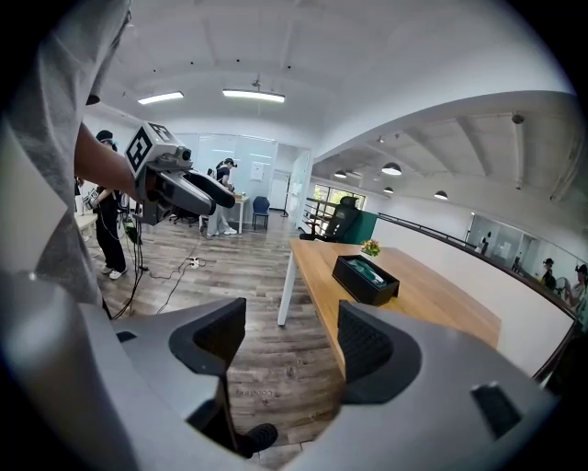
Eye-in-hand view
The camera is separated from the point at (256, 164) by three hundred fifty-four centimetres.
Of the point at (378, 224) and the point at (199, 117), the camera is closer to the point at (378, 224).
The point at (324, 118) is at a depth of three hundred thirty centimetres.
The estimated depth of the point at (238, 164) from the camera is three hundred forty-three centimetres.
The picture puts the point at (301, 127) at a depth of three hundred thirty-six centimetres.
